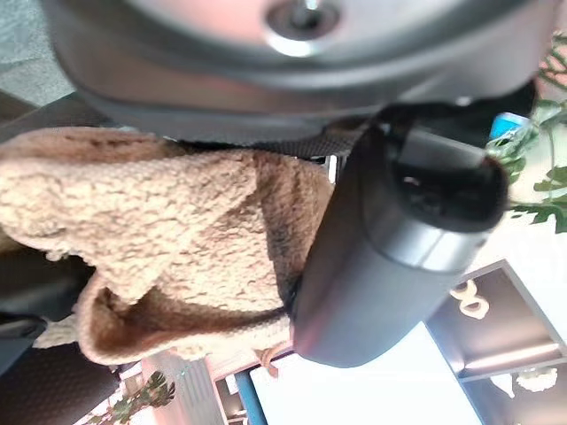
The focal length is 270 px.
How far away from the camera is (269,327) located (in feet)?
0.30

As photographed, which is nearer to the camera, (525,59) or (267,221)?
(525,59)

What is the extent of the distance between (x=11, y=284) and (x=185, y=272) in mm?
58

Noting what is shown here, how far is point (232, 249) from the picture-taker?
80 millimetres

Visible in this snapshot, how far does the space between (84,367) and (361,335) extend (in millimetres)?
177

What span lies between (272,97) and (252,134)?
0.54 inches

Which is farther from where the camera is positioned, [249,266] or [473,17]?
[249,266]

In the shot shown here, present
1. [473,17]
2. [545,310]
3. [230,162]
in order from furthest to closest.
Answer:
1. [545,310]
2. [230,162]
3. [473,17]

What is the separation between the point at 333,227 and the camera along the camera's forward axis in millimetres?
64

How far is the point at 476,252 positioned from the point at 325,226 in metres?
0.03

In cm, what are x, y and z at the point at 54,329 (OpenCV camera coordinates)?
(-9.5, 4.1, 10.7)

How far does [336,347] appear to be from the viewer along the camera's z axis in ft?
0.25

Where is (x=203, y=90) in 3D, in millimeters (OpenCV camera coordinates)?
(-17, -25, 49)

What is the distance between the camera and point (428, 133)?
1.93 inches

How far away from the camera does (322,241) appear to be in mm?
70

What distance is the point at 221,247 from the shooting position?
79 mm

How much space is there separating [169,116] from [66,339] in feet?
0.38

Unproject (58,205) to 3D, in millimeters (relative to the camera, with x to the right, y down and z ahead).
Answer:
(-64, -5, 73)

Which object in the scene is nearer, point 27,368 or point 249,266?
point 249,266

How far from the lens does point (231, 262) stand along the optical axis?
0.08 metres

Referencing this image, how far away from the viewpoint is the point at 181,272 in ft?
0.27

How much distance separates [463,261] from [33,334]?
0.13 metres

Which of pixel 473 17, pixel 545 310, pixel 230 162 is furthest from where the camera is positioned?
pixel 545 310
